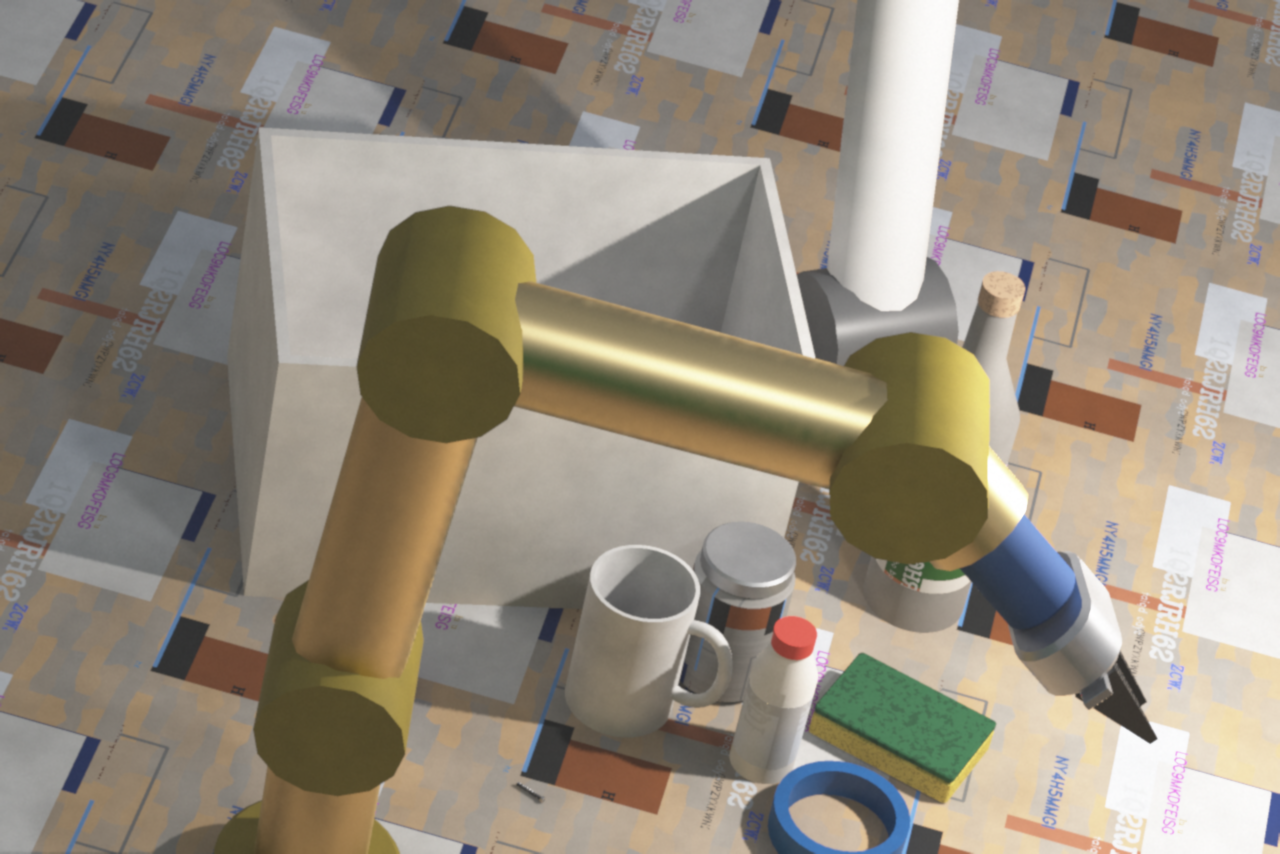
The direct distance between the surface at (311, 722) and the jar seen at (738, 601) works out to 0.42 meters.
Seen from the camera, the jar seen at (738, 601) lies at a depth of 2.97 meters.
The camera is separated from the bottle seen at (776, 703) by 2.93 meters.
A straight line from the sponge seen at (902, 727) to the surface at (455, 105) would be 0.77 meters long.
